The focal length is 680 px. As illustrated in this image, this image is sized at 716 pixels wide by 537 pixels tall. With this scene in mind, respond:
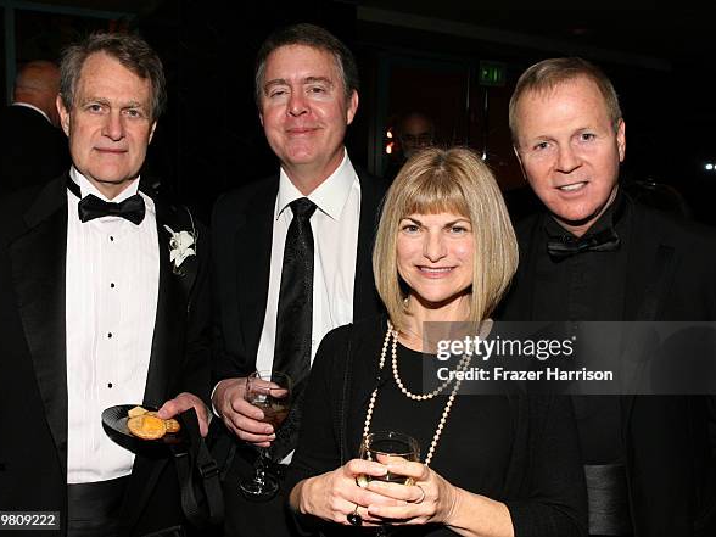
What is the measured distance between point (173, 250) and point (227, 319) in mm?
333

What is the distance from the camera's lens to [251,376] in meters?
2.13

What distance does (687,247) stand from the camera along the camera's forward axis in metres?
2.11

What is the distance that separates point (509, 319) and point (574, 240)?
358 mm

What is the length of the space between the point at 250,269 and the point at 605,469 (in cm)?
139

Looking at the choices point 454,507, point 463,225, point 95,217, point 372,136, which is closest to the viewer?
point 454,507

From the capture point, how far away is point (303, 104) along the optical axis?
8.27 ft

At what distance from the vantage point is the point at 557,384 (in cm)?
188

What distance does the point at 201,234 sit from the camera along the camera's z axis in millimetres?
2627

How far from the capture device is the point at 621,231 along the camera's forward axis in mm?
2261

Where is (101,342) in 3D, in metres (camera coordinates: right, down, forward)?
(-0.83, 0.24, 2.22)

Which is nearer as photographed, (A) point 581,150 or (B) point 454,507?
(B) point 454,507

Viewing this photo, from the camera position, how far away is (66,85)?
2326 millimetres

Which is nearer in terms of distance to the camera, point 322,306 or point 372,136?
point 322,306

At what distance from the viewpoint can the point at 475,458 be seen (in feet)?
5.68

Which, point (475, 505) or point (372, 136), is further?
point (372, 136)

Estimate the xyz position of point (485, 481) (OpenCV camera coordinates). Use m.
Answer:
(0.32, 0.54, 1.72)

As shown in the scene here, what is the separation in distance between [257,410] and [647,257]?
131 centimetres

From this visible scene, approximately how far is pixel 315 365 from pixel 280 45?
1270mm

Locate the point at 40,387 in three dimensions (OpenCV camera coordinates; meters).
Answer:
(-0.97, 0.37, 2.09)

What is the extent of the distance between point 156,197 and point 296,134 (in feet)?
1.89

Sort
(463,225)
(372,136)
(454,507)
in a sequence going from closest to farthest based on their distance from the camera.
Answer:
(454,507)
(463,225)
(372,136)

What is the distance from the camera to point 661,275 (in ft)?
6.89
